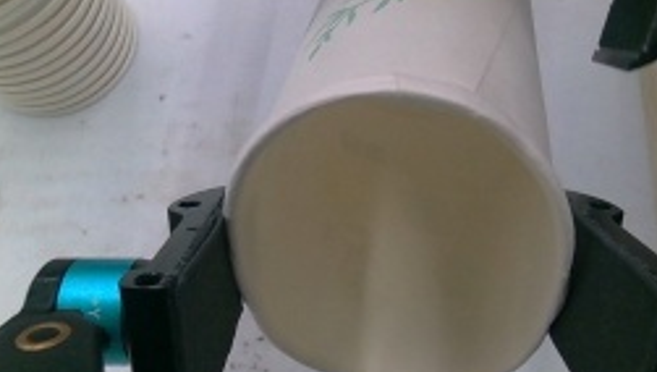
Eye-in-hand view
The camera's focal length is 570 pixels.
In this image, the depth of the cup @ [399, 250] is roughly 3.5 inches.
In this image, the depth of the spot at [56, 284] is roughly 3.3 inches.
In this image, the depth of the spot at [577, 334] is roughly 3.5 inches.
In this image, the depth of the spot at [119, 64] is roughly 9.9 inches.
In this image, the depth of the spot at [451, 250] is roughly 3.5 inches.
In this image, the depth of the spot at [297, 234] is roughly 3.6 inches.
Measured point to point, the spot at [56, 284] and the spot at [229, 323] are 1.1 inches apart.
